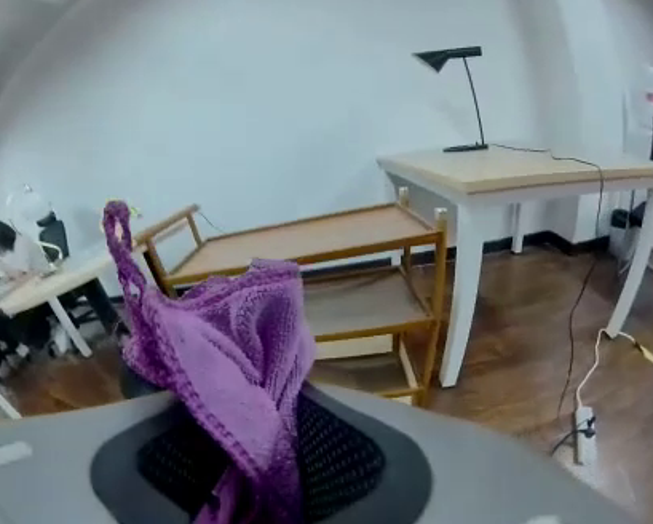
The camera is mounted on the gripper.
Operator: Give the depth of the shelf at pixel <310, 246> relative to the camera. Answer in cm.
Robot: It's 49.6 cm away.
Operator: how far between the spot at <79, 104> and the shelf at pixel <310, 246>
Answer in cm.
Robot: Just about 212.4 cm.
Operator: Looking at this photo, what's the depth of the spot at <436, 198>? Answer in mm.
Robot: Approximately 1374 mm.
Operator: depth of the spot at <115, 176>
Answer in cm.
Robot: I'd estimate 126.5 cm.
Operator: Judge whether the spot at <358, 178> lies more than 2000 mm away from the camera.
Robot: No
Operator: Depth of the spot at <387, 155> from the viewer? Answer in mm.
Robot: Close to 1281 mm.
